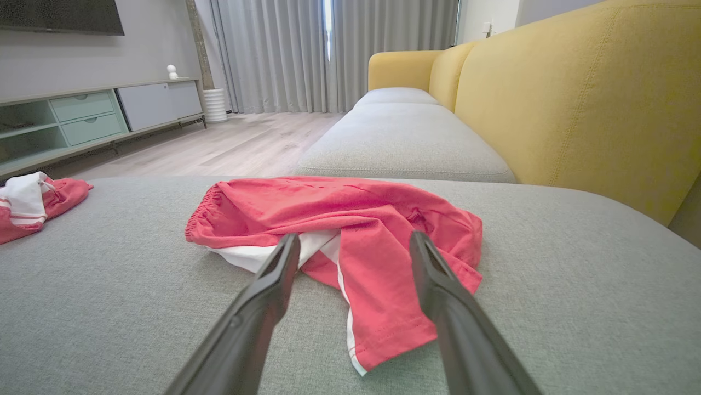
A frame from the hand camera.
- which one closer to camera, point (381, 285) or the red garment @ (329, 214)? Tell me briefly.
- Point (381, 285), by the look of it.
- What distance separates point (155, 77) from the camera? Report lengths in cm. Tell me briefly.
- Close to 257.2 centimeters.
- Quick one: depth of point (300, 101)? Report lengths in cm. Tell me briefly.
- 363.0 centimeters or so.
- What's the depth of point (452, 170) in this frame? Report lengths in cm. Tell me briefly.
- Somewhere near 62.5 centimeters.
